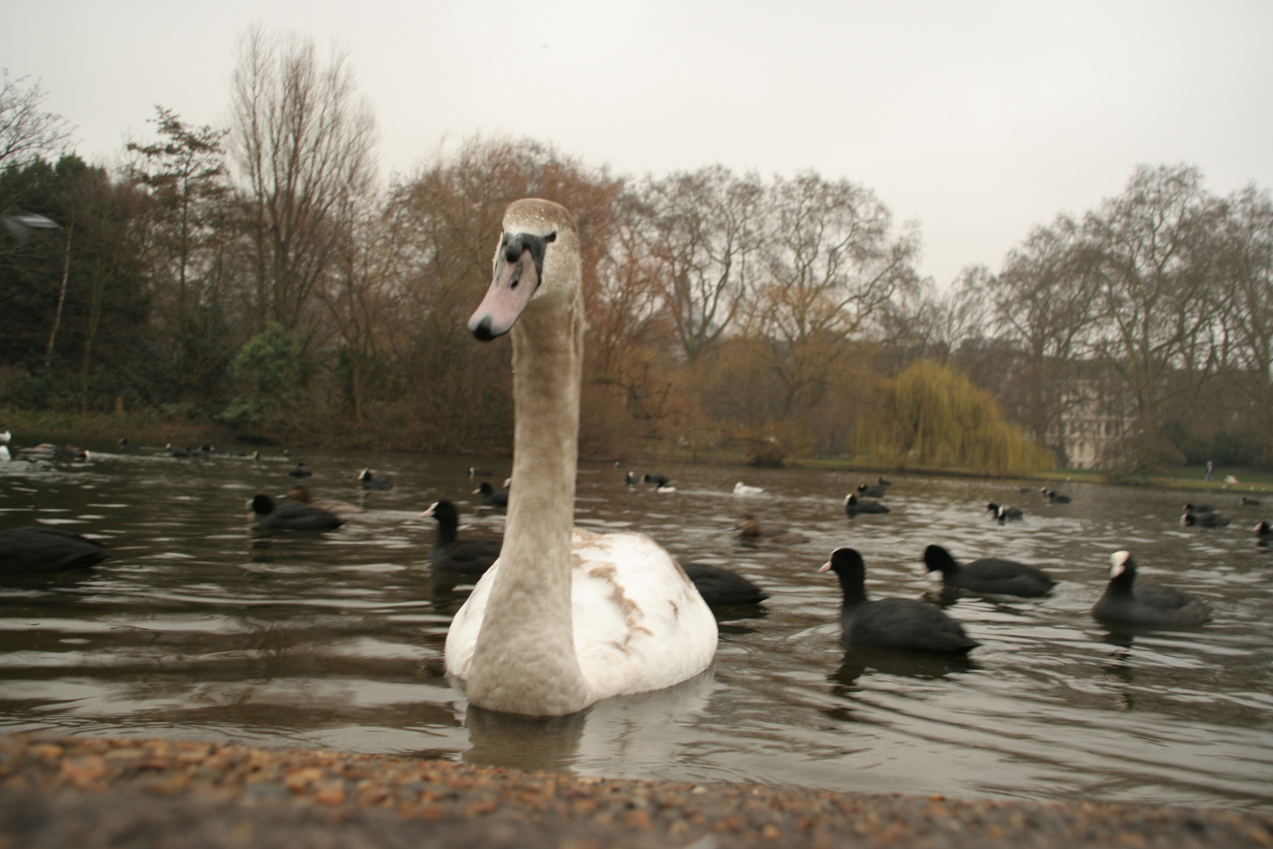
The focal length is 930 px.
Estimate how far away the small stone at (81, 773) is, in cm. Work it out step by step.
Edge pixels: (60, 771), (107, 771)
Real size ≈ 6.6 cm
Size in pixels = 107 - 60 = 47 px
Depth = focal length × real size / size in pixels = 930 × 6.6 / 47 = 130.6 cm
